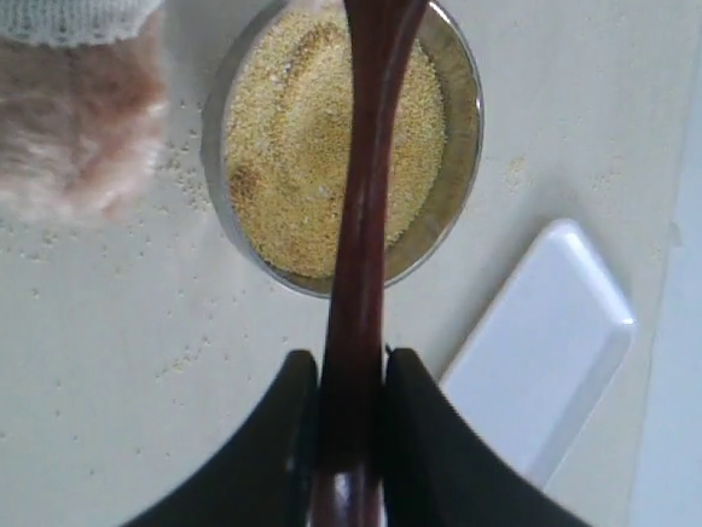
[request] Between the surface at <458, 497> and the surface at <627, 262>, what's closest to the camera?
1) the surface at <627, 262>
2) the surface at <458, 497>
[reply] 2
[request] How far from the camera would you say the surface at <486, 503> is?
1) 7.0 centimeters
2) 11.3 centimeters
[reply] 1
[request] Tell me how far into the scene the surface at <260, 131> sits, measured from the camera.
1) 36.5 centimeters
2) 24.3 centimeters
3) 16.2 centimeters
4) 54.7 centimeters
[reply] 2
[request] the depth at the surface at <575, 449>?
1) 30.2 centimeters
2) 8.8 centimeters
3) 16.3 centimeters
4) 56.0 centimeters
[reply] 4
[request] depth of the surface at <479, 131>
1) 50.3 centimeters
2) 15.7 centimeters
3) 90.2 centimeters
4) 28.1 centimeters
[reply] 4
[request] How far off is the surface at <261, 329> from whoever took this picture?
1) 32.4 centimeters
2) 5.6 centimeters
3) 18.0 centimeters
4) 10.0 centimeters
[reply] 1
